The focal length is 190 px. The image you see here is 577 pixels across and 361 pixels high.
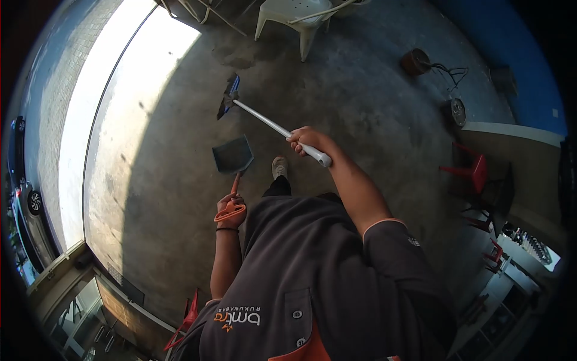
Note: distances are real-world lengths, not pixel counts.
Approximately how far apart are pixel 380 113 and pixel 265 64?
39.21 inches

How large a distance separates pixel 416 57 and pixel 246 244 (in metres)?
1.869

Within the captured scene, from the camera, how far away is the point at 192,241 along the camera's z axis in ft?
5.064

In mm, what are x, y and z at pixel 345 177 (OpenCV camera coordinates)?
(124, -14, 399)

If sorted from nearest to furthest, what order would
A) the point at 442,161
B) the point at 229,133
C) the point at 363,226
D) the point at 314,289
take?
the point at 314,289 < the point at 363,226 < the point at 229,133 < the point at 442,161

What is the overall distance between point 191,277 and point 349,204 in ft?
7.131

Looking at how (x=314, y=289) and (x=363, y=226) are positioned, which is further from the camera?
(x=363, y=226)

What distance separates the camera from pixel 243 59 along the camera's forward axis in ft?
3.699

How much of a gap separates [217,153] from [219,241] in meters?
0.790

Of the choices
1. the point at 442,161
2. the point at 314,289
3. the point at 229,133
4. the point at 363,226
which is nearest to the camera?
the point at 314,289

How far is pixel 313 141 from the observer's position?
0.462 metres

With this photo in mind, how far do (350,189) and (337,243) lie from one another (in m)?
0.127

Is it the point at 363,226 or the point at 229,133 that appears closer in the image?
the point at 363,226

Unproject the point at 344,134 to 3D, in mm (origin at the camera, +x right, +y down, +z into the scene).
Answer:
(437, -390, 1372)

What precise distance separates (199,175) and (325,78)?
3.999 feet

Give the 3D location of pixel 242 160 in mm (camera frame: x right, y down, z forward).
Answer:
(-296, -152, 1160)

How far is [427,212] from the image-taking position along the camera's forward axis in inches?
64.35

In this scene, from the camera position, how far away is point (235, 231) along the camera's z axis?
49.9cm

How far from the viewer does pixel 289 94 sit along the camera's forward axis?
4.159 feet

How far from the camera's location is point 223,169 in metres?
1.147

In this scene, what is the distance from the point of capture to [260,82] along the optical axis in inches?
48.76

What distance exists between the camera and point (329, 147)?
0.436 m
